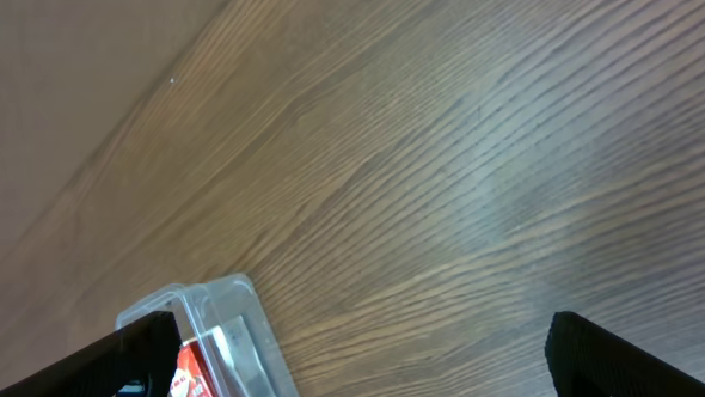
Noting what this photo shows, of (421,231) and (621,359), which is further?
(421,231)

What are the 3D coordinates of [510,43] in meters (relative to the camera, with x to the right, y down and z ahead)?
(0.130, -0.127, 0.313)

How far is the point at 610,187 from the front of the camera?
0.952ft

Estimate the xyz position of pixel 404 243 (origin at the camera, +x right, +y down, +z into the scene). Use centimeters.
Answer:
(5.0, 4.3, 37.5)

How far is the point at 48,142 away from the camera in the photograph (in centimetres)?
54.6

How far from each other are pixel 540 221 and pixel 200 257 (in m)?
0.41

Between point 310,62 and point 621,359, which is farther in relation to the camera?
point 310,62

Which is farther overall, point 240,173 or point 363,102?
point 240,173

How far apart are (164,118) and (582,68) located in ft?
1.60

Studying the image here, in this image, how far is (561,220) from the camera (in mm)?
308

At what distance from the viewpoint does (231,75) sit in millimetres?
458

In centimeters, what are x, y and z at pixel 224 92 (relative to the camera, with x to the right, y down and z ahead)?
(-15.5, -12.8, 46.6)

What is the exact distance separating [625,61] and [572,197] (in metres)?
0.11

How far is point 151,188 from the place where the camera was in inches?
21.60

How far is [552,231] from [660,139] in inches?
3.90

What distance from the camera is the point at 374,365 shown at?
15.87 inches

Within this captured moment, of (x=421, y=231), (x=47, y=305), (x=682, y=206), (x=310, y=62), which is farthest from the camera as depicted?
(x=47, y=305)

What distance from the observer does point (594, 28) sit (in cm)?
28.5

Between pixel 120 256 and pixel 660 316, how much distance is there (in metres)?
0.67

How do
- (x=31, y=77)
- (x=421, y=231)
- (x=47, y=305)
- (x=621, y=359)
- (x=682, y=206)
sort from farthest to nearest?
(x=47, y=305)
(x=31, y=77)
(x=421, y=231)
(x=682, y=206)
(x=621, y=359)

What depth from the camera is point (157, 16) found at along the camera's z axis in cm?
43.3

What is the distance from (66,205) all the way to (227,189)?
15.06 inches

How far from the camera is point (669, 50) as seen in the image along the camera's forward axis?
0.870 ft
